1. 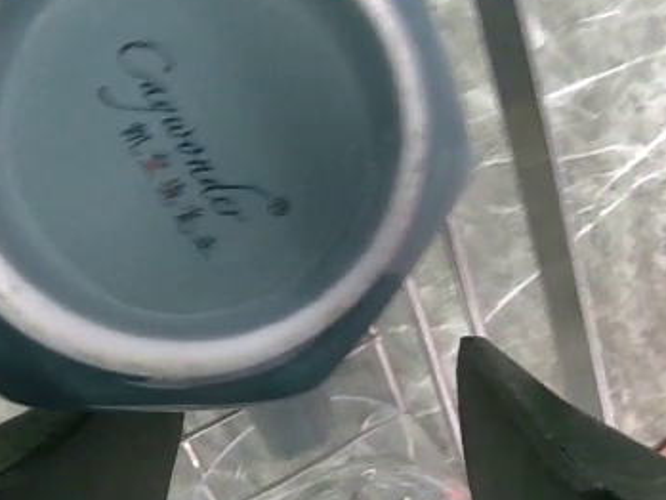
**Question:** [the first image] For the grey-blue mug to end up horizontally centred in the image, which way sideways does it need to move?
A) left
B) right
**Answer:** B) right

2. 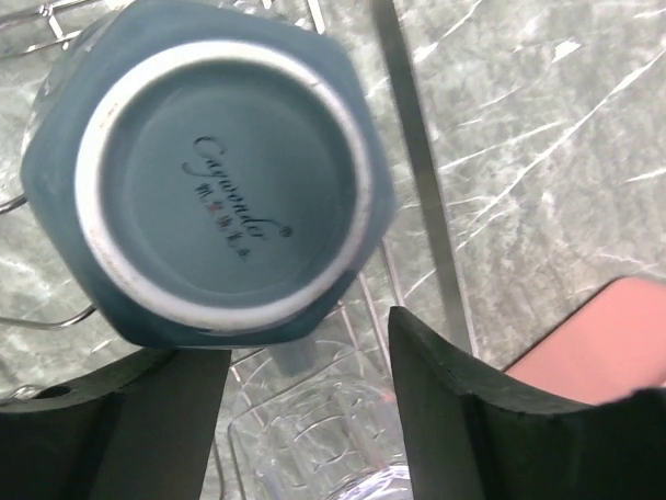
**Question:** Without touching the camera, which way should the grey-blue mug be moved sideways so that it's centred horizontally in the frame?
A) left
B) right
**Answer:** B) right

